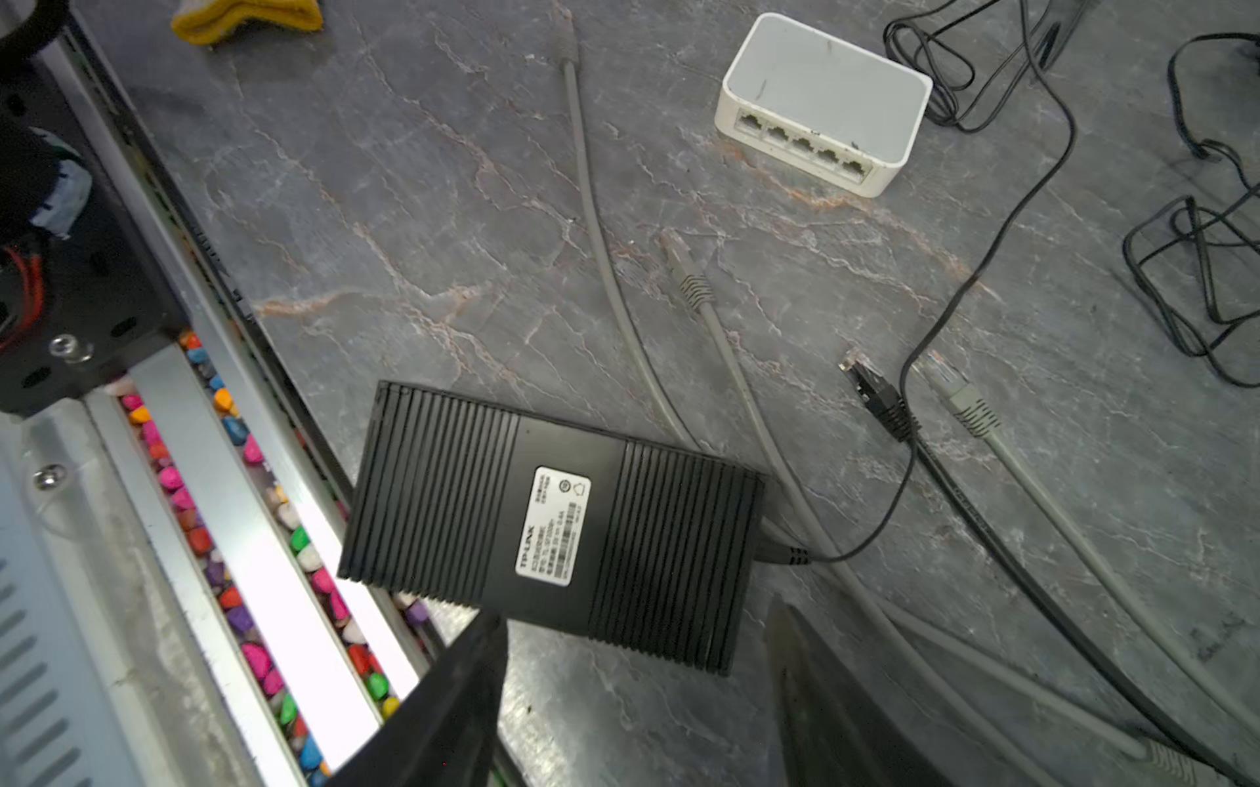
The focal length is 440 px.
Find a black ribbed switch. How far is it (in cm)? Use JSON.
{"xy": [552, 525], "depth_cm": 16.3}
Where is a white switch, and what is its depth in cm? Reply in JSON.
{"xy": [825, 102], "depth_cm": 23.7}
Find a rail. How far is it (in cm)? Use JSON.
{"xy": [225, 519], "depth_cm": 18.5}
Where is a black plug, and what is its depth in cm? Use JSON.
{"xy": [873, 392], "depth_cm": 20.3}
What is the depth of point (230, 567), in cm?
18.0
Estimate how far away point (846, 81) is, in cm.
24.2
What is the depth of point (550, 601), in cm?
15.5
